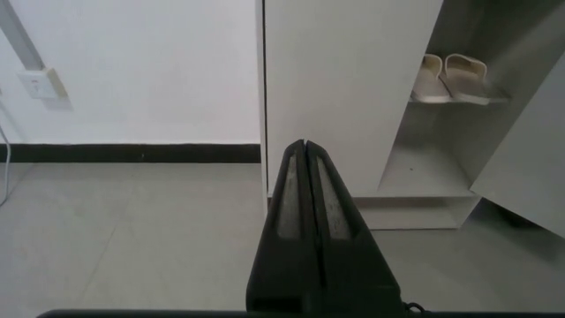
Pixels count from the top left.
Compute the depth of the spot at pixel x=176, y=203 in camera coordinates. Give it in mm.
~687 mm.
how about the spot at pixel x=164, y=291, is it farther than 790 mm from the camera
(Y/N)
N.
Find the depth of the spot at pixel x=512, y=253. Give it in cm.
~61.1 cm.
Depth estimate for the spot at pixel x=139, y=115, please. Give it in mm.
~694 mm.
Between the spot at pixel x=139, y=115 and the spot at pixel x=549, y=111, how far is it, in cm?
~78.1 cm.
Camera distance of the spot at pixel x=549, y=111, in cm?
~42.1 cm.
